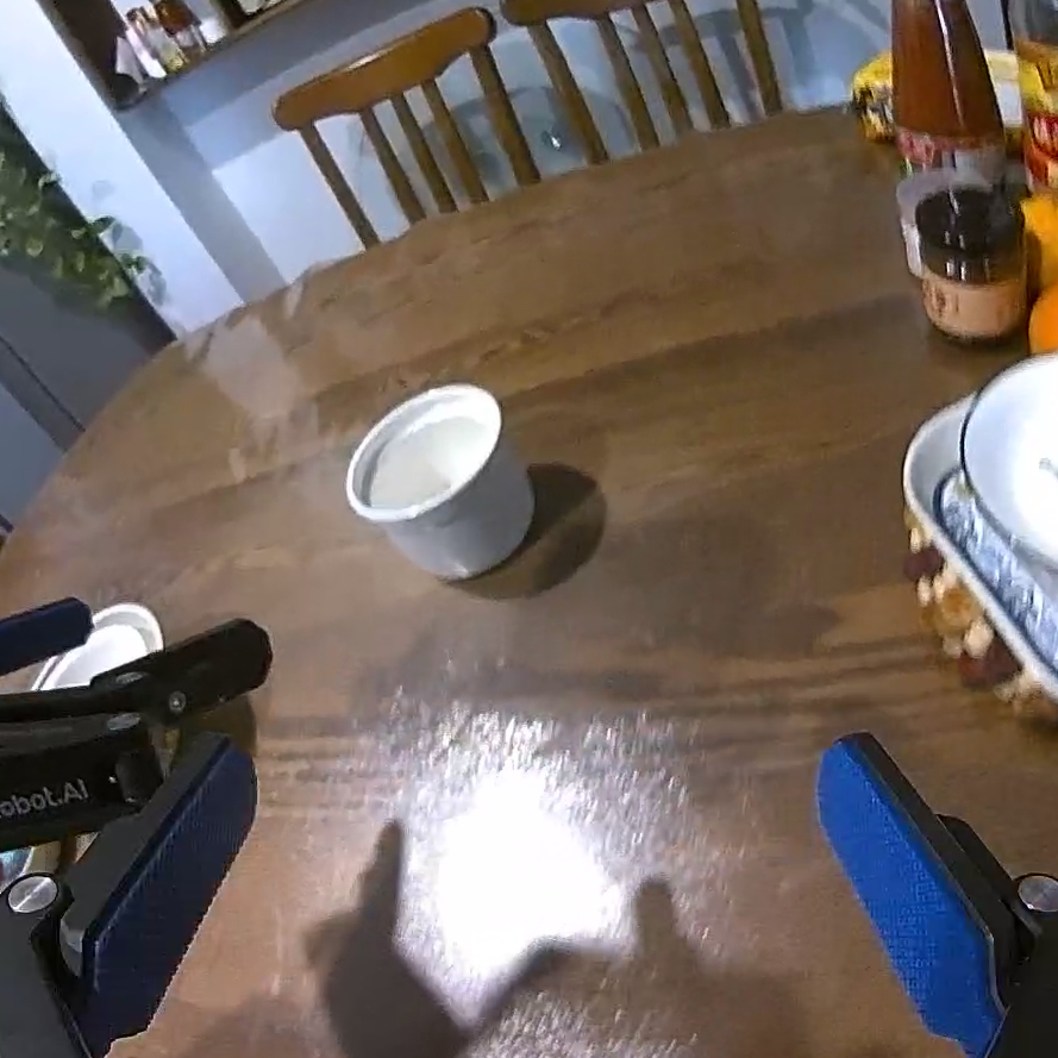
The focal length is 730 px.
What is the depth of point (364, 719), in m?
0.335
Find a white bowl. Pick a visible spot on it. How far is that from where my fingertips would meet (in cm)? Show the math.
Where the fingertips would meet: at (545, 735), depth ≈ 12.9 cm
White bowl: at (442, 509), depth ≈ 31.7 cm
Forward = object depth - fingertip depth = 31.7 - 12.9 = 18.8 cm
Right of the fingertips ≈ -4.3 cm
Down from the fingertips ≈ -4.7 cm
Straight-line distance = √(forward² + right² + down²) = √(18.8² + (-4.3)² + (-4.7)²) = 19.8 cm
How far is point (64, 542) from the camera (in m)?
0.597
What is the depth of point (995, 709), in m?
0.223
